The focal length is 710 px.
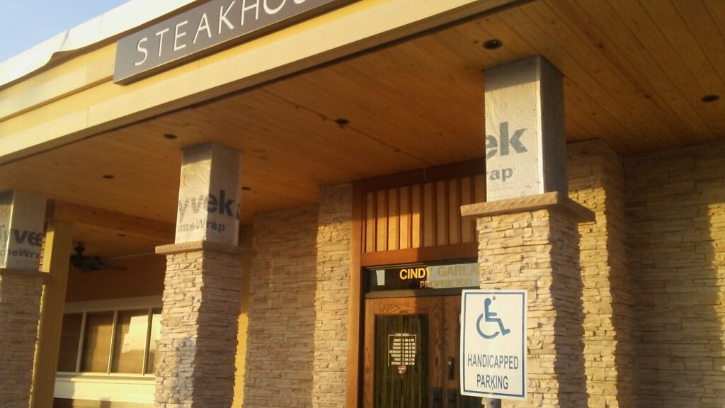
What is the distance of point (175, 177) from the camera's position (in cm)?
971

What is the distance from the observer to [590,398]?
23.4 ft

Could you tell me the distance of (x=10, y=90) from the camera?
30.2ft

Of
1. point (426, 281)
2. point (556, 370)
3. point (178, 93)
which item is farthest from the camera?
point (426, 281)

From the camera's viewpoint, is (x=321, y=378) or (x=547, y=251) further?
(x=321, y=378)

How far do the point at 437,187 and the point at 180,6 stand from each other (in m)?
3.72

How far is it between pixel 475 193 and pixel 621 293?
6.59ft

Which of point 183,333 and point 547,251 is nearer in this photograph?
point 547,251

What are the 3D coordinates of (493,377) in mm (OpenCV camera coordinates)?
(706, 939, 3811)

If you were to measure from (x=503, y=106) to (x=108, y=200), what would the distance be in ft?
24.3

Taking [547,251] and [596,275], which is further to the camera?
[596,275]

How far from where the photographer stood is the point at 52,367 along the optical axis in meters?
11.5

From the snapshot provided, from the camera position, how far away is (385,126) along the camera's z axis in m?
7.52

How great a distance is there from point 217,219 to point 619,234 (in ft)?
14.6

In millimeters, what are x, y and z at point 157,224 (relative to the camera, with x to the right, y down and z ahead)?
(-3698, 364, 12727)

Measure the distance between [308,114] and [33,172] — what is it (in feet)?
14.8

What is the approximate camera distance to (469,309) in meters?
3.91

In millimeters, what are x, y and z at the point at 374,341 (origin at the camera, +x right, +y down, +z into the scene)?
(156, 1727, 8891)

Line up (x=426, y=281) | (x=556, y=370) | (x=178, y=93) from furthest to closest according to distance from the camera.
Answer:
(x=426, y=281) → (x=178, y=93) → (x=556, y=370)

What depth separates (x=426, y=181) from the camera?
351 inches

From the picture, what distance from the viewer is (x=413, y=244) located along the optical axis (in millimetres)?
8750

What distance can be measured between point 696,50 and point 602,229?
2.29 metres

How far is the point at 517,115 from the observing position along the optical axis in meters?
5.80
